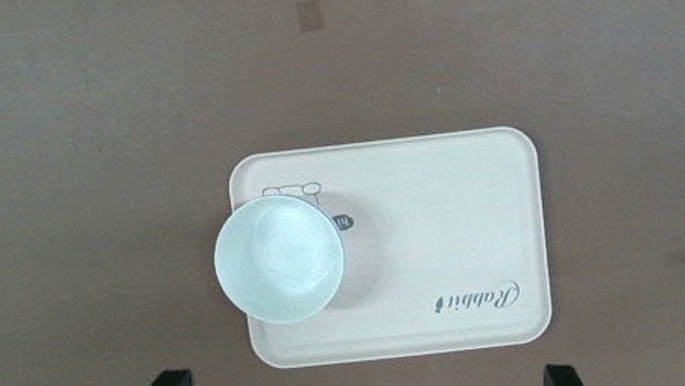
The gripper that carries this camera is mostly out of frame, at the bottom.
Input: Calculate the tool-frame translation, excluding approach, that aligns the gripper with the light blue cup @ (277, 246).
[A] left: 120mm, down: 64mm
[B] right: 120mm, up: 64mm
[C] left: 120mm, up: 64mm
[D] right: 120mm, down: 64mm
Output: [A]
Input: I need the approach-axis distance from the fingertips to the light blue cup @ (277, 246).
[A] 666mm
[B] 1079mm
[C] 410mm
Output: [C]
